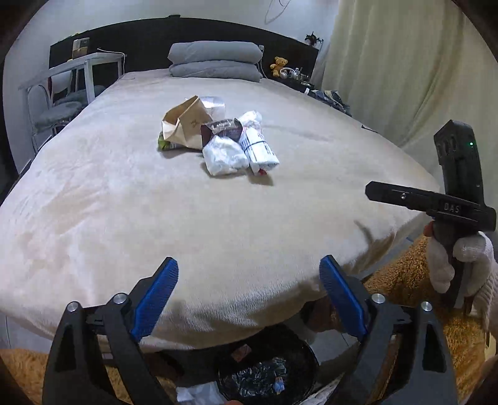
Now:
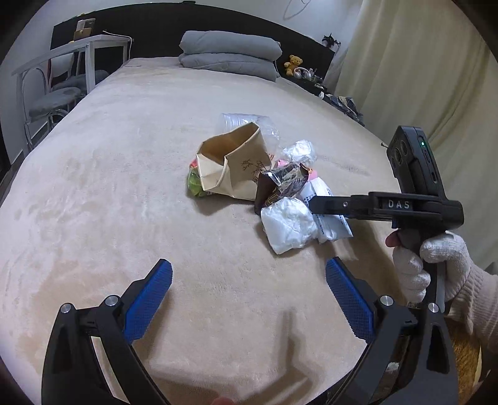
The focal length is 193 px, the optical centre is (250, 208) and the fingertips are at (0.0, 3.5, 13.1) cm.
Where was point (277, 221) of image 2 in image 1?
[209, 150]
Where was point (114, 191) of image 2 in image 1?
[110, 152]
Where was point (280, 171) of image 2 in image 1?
[215, 122]
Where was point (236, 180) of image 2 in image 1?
[188, 134]
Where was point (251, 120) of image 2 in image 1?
[205, 98]
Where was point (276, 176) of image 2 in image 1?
[211, 125]
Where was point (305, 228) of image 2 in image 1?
[232, 155]
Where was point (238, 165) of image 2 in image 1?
[189, 124]
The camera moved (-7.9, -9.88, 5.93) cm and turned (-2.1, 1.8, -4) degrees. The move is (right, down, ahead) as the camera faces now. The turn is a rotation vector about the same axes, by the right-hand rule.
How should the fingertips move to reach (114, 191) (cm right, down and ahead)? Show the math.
Match in image 1: (110, 152)
Lens distortion: too large to triangulate
Depth: about 17.4 cm
Right of the camera: about -15.1 cm
Down from the camera: about -1.9 cm
Offset = (right, down, depth) - fingertips = (-15.1, -1.9, 17.4) - (0.0, 3.5, 13.1) = (-15.1, -5.4, 4.3) cm
Would closing now pinch that exact spot? no
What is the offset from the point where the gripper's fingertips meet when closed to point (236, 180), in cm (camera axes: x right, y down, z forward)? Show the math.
Match in image 1: (188, 134)
Lens distortion: too large to triangulate
Depth: about 19.9 cm
Right of the camera = (x - centre x) * depth / focal length = (236 - 250) * 19.9 / 193 = -1.4 cm
Down from the camera = (y - centre y) * depth / focal length = (180 - 208) * 19.9 / 193 = -2.9 cm
Offset = (right, down, depth) - fingertips = (-1.4, -2.9, 19.9) - (0.0, 3.5, 13.1) = (-1.4, -6.4, 6.8) cm
Would closing now pinch that exact spot? no
